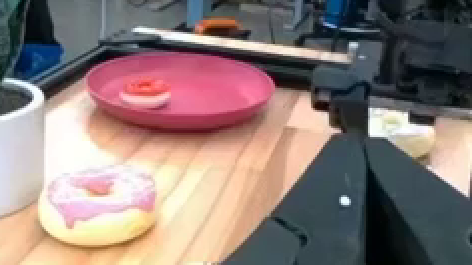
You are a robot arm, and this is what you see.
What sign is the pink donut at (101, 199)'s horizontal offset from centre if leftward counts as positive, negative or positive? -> positive
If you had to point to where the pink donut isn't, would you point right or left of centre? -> right
